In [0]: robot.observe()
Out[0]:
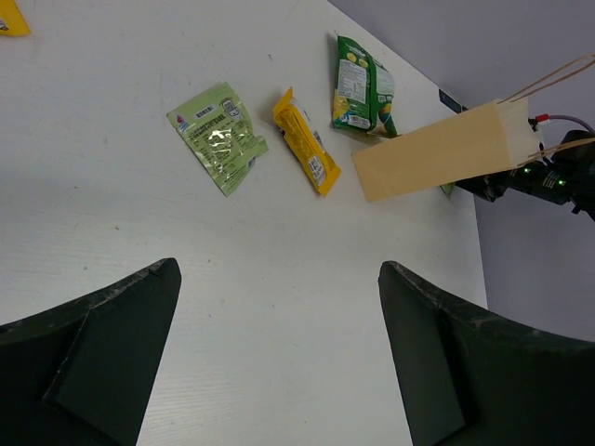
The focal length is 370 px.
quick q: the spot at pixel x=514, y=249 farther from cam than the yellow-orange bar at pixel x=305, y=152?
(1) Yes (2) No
(1) Yes

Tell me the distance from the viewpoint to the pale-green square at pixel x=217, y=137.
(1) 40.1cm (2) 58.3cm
(1) 40.1cm

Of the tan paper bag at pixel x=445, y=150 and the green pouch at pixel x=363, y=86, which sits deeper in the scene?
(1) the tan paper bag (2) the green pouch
(2) the green pouch

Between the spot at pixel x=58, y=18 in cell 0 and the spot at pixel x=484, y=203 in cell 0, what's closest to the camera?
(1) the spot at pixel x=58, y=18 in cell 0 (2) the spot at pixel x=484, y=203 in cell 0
(1) the spot at pixel x=58, y=18 in cell 0

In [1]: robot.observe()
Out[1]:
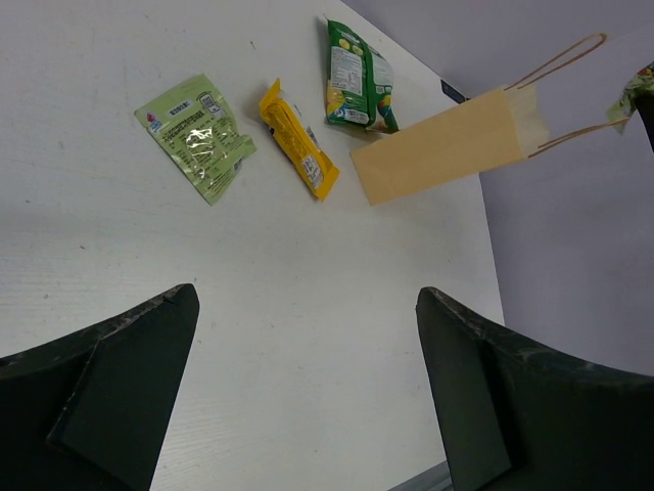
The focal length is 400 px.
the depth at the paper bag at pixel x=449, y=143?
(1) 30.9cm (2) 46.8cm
(2) 46.8cm

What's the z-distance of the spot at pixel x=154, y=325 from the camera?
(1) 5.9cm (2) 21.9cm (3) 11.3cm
(3) 11.3cm

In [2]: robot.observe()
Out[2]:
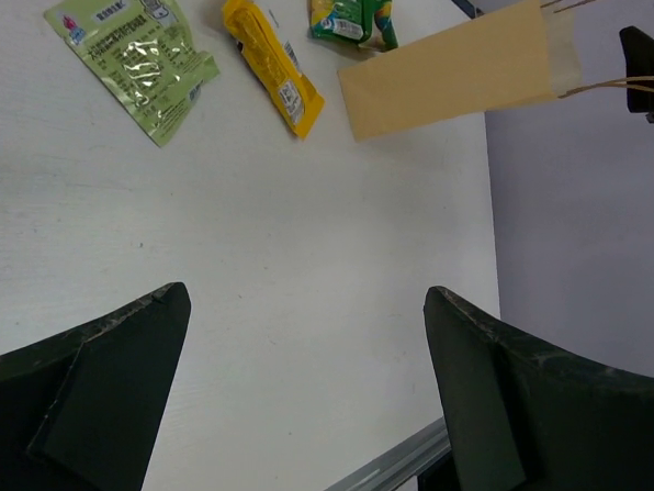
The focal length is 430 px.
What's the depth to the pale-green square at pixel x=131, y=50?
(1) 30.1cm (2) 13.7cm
(1) 30.1cm

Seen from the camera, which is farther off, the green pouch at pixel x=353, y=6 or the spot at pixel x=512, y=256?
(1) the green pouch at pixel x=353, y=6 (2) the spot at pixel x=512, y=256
(2) the spot at pixel x=512, y=256

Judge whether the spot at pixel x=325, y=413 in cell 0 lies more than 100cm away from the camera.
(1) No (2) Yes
(1) No

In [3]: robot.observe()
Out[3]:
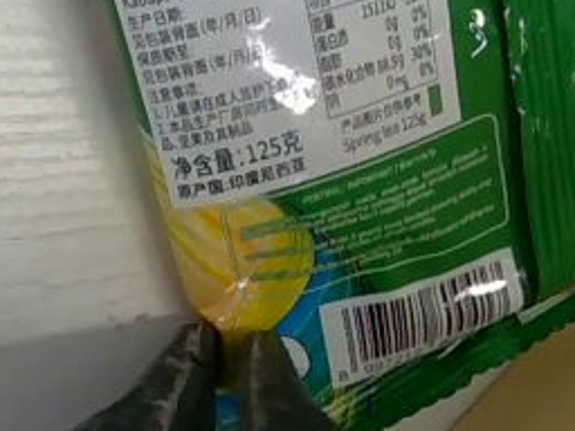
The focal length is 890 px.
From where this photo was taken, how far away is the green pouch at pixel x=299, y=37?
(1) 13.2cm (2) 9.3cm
(1) 13.2cm

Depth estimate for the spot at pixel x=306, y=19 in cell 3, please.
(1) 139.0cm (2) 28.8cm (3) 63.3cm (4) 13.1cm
(4) 13.1cm

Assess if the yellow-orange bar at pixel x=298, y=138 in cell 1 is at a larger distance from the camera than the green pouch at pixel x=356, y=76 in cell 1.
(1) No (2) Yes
(1) No

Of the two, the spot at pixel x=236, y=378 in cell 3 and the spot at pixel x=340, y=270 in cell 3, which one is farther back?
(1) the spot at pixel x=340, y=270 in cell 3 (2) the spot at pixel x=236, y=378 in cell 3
(1) the spot at pixel x=340, y=270 in cell 3

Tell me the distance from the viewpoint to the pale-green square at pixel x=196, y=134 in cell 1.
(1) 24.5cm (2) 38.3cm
(2) 38.3cm

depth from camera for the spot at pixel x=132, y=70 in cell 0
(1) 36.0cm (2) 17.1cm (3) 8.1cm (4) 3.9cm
(1) 36.0cm

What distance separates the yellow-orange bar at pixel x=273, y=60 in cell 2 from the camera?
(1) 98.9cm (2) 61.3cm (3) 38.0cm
(3) 38.0cm

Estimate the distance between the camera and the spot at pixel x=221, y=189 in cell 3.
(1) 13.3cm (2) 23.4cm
(1) 13.3cm

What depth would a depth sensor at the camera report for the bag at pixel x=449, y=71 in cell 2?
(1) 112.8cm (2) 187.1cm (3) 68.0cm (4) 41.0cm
(4) 41.0cm

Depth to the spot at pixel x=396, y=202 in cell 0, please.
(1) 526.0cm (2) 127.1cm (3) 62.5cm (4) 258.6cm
(3) 62.5cm

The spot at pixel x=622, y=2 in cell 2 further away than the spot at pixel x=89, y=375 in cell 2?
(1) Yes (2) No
(1) Yes

